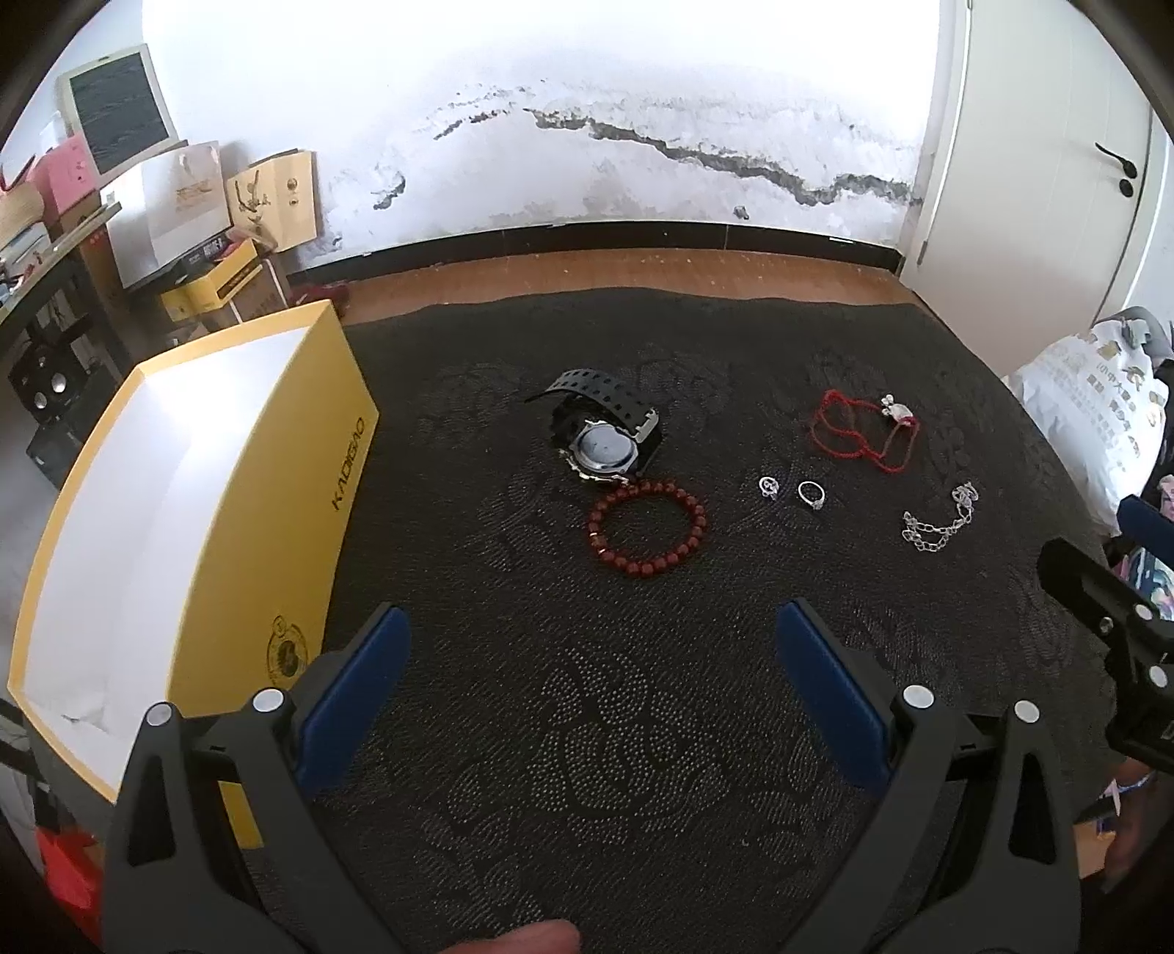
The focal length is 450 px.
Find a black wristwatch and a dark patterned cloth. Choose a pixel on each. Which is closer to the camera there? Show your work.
Black wristwatch: at (596, 448), depth ≈ 27.3 cm
Dark patterned cloth: at (593, 746), depth ≈ 18.6 cm
Compare the depths: 18.6 < 27.3
Closer: dark patterned cloth
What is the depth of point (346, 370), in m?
0.27
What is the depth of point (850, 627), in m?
0.21
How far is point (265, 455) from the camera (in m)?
0.18
